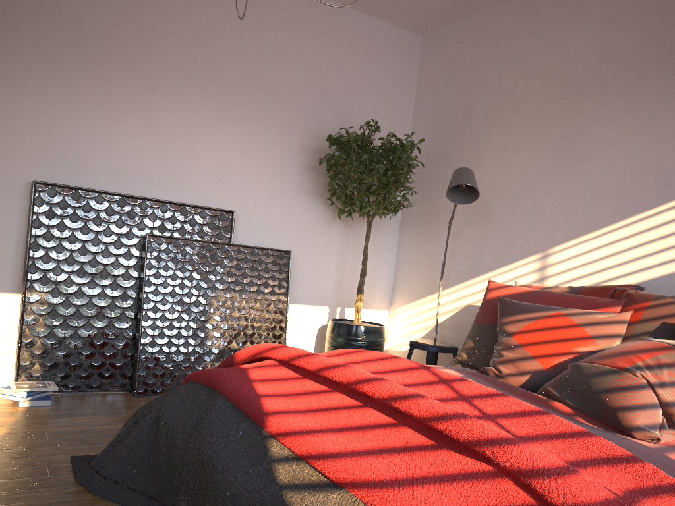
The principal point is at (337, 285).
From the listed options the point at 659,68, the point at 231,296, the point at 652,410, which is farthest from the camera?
the point at 231,296

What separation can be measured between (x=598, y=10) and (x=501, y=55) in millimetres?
746

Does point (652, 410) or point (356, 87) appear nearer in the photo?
point (652, 410)

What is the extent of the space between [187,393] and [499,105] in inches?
118

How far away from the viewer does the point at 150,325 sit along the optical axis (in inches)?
144

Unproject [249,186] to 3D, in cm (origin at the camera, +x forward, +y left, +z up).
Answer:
(416, 63, 71)

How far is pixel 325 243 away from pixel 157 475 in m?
2.68

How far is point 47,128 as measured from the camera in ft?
11.4

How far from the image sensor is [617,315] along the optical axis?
8.74 feet

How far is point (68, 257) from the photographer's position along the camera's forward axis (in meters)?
3.49

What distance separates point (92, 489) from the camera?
7.18ft

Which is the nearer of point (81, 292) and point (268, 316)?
point (81, 292)

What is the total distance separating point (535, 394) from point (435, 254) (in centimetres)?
229

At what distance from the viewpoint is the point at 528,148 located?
380 cm

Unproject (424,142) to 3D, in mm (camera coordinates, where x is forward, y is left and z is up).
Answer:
(4698, -703, 1147)

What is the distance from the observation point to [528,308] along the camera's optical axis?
9.21 ft

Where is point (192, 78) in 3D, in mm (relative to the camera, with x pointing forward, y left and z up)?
(3886, 963, 1379)

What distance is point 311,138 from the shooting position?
14.4ft

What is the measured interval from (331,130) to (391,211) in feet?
2.82

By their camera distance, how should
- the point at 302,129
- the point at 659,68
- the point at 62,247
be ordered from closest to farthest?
the point at 659,68 → the point at 62,247 → the point at 302,129

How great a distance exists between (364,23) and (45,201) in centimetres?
270

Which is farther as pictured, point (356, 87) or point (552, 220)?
point (356, 87)

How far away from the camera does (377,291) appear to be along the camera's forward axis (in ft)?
15.9
